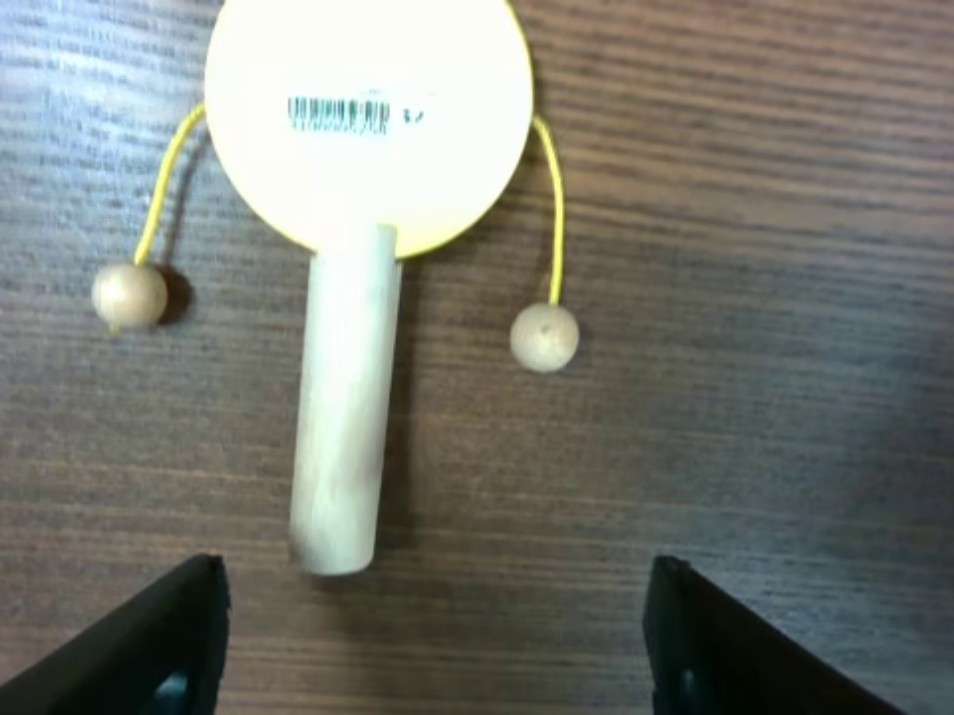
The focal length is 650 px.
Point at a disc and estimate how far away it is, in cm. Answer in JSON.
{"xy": [370, 90], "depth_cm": 9.9}
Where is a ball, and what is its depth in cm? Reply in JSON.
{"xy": [547, 330], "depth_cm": 11.2}
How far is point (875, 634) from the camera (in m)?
0.137
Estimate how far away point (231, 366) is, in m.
0.120
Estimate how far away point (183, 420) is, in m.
0.122
